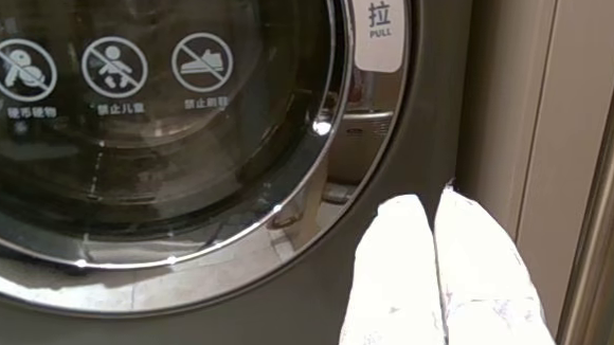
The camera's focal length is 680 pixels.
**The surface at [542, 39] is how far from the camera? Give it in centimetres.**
About 66.5 cm.

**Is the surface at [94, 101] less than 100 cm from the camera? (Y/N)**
Y.

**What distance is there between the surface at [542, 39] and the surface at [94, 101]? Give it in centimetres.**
About 42.4 cm.

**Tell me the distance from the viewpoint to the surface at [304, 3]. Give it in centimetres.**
About 64.6 cm.

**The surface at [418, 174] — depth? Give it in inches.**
About 29.2 in.

